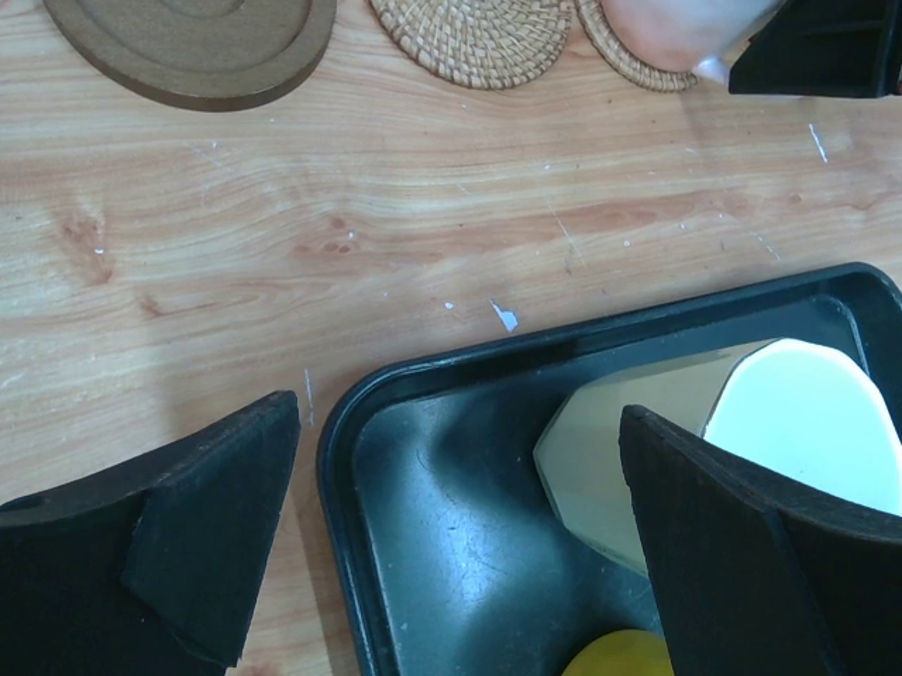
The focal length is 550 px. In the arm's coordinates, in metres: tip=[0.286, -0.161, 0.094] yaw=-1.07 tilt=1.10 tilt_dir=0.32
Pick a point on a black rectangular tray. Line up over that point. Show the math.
Black rectangular tray: pixel (468, 583)
Where the gripper would land: (390, 424)
Offset right in the picture ≈ 0.038 m
Offset up in the picture ≈ -0.064 m
Picture right, in the arm's axes = (cos(yaw), sin(yaw)) = (cos(-1.07), sin(-1.07)) = (0.480, -0.877)
Picture up, in the arm's axes = (-sin(yaw), cos(yaw)) = (0.877, 0.480)
Move = offset right × picture right + offset up × picture up = 0.038 × (0.480, -0.877) + (-0.064) × (0.877, 0.480) = (-0.038, -0.064) m
Goal = tip + move = (0.286, -0.161) + (-0.038, -0.064) = (0.248, -0.225) m
Length of the move = √((-0.038)² + (-0.064)²) = 0.074 m
Lined up already (within 0.02 m)? 0.074 ≥ 0.02, so no
